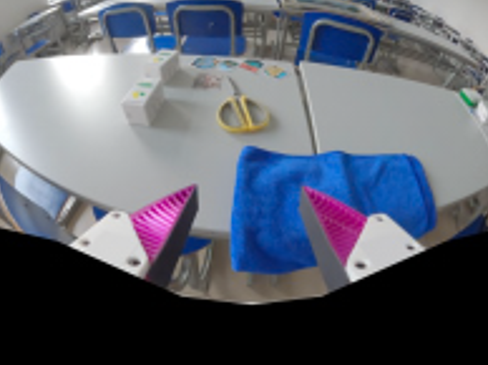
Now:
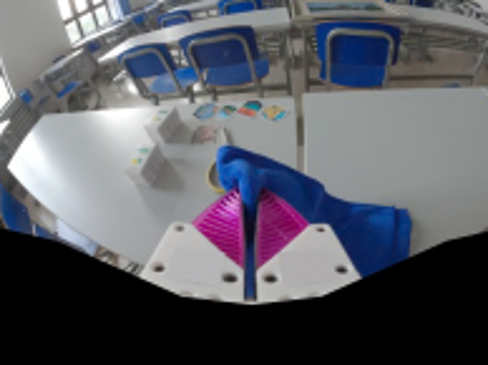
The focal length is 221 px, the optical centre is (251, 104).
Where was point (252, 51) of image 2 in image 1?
[237, 26]
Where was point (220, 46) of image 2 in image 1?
[206, 16]
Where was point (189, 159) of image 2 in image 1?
[194, 101]
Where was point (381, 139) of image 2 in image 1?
[373, 106]
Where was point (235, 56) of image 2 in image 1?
[218, 29]
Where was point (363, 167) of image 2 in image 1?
[362, 124]
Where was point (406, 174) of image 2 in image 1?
[397, 136]
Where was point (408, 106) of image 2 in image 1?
[392, 88]
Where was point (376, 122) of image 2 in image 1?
[366, 93]
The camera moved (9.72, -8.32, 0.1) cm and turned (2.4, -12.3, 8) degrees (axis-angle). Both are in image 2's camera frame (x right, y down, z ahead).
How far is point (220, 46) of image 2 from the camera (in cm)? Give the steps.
In image 1: (206, 16)
Lens distortion: too large to triangulate
Estimated depth ≈ 101.8 cm
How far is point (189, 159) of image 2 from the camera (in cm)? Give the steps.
In image 1: (194, 101)
Lens distortion: small
With the camera's turn undone = (194, 101) rotated by (-2.4, 12.3, -8) degrees = (243, 115)
Parallax in x = 243 - 189 = 54 px
Pixels from centre = 243 - 251 = -8 px
Depth = (focal length × move right - pixels from centre × move ahead) / parallax = (221 × 9.72 - (-8) × 0.1) / 54 = (2148.12 - (-0.8)) / 54 = 2148.92 / 54 = 39.8 cm
